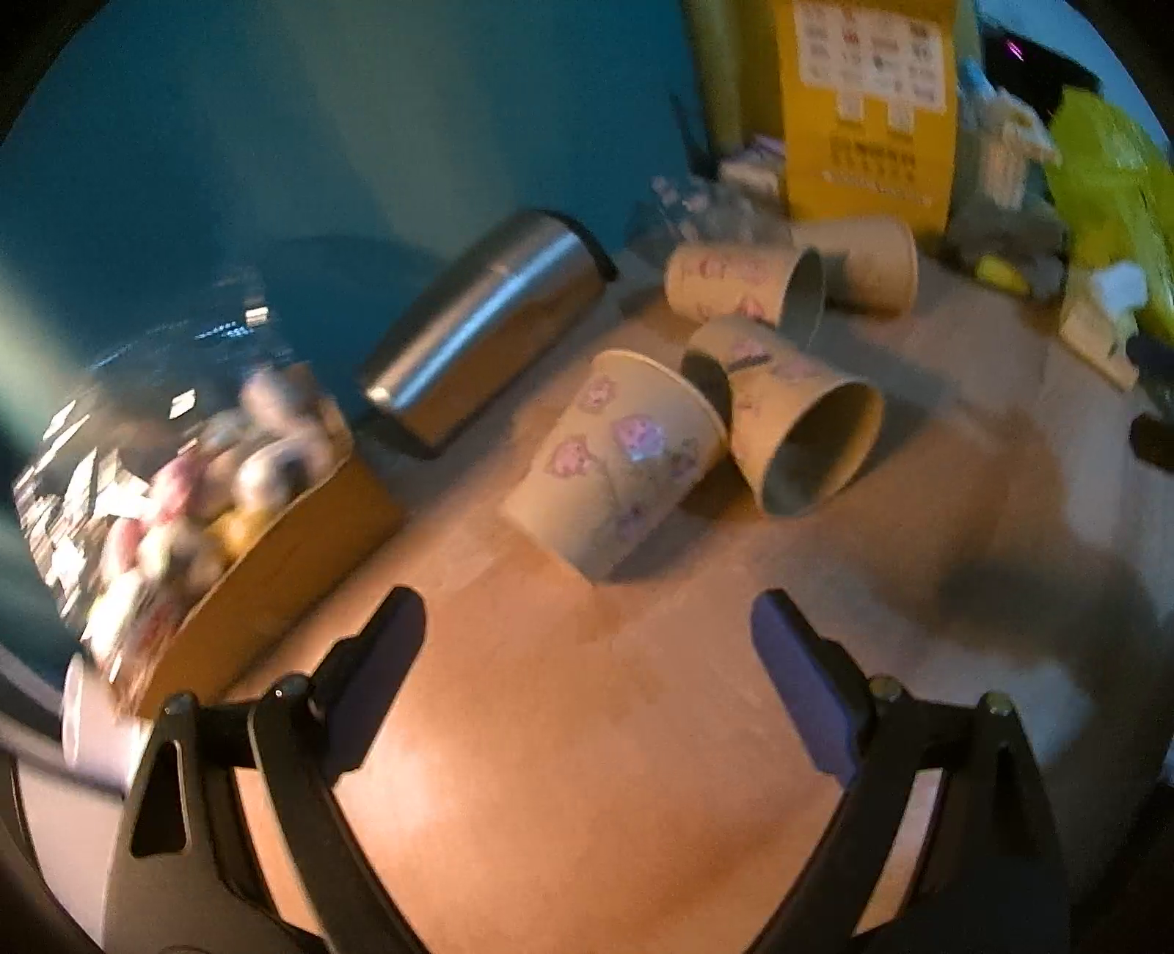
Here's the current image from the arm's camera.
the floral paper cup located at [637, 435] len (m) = 0.083
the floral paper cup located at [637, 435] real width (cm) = 5.8
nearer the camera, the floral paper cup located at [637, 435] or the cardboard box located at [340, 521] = floral paper cup
